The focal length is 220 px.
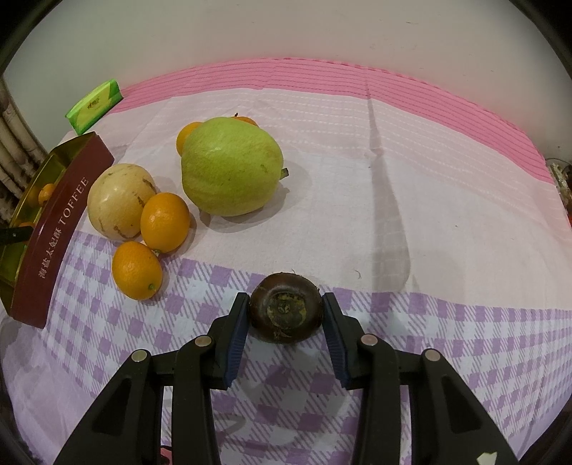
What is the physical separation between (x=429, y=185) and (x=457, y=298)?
10.0 centimetres

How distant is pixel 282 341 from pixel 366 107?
25.9cm

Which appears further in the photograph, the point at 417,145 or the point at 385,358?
the point at 417,145

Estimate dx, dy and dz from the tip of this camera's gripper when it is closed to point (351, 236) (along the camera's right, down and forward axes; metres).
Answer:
(0.043, -0.041, 0.012)

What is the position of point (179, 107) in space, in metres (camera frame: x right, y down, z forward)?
(-0.145, -0.185, 0.235)

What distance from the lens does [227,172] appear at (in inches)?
4.21

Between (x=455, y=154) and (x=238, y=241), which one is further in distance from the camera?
(x=455, y=154)

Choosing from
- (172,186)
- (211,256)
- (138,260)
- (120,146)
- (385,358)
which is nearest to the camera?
(385,358)

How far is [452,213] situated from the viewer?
14.6 centimetres

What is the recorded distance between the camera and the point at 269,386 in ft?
0.338

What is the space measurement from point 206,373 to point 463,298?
0.165 metres

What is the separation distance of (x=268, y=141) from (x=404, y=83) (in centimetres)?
32.8

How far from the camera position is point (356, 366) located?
67 mm

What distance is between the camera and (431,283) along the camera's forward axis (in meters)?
0.120

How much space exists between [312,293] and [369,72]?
1.223 ft

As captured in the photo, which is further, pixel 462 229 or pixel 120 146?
pixel 120 146

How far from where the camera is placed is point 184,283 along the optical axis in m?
0.130

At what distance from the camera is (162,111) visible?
0.238 m

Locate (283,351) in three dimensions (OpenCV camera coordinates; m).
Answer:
(-0.001, 0.060, 0.112)

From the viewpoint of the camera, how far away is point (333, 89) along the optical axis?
0.780 feet

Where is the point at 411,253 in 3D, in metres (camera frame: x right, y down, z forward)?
(0.080, 0.007, 0.122)

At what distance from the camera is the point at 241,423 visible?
0.303 ft

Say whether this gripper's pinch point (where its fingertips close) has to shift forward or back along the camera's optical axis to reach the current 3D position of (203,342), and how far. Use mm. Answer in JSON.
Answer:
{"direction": "back", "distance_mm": 53}

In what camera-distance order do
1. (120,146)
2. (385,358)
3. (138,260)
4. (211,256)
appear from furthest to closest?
(120,146), (211,256), (138,260), (385,358)

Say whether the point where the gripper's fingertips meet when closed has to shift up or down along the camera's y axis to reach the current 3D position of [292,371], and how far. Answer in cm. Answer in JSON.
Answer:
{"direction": "down", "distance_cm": 3.5}

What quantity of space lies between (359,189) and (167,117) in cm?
25.6

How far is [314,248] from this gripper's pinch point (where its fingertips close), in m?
0.038
